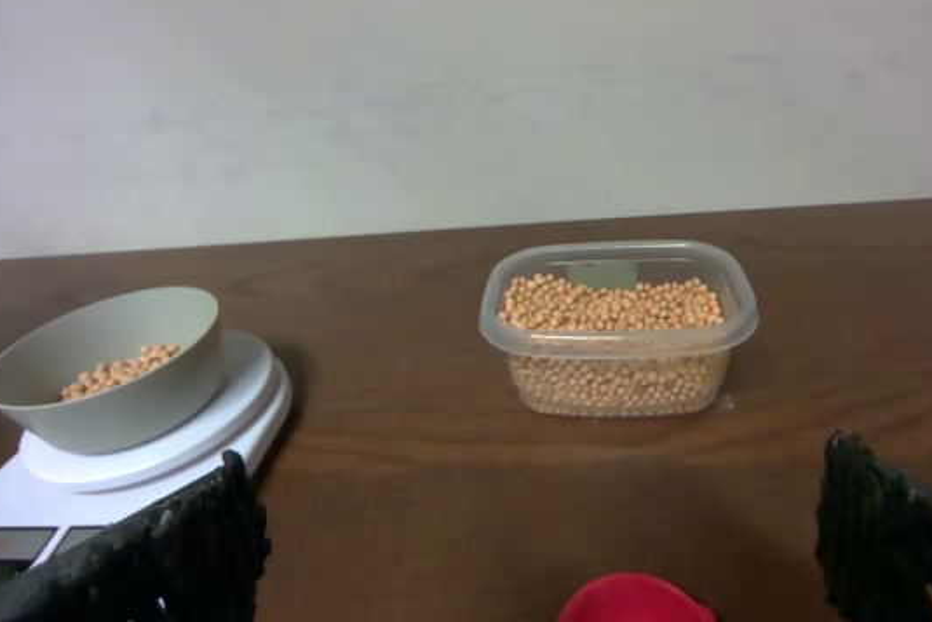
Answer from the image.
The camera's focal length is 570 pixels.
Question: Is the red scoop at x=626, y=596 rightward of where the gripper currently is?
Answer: Yep.

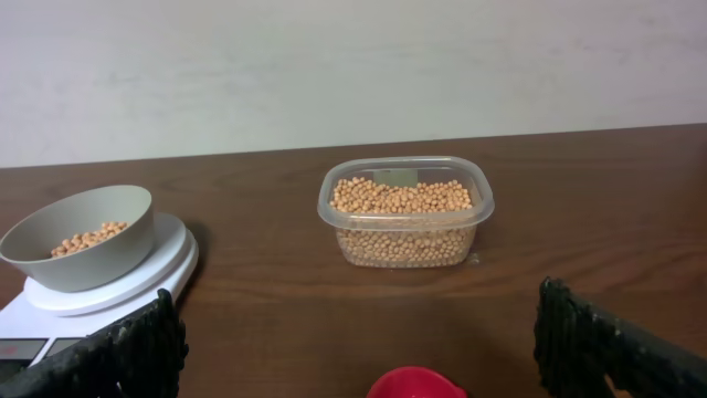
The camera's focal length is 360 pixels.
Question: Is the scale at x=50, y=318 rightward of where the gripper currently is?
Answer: Nope.

